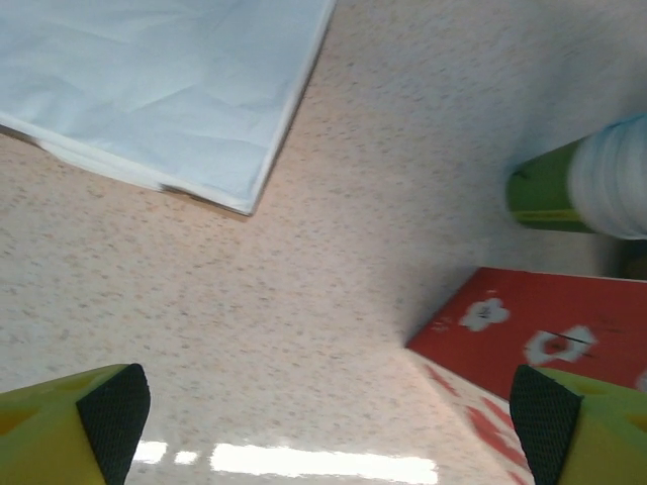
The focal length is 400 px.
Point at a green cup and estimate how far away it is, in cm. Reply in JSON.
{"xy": [538, 197], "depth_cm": 32.6}
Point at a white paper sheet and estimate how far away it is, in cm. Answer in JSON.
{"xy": [152, 93], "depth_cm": 25.3}
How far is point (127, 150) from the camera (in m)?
0.249
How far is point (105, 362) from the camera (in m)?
0.296
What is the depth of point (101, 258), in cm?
29.7
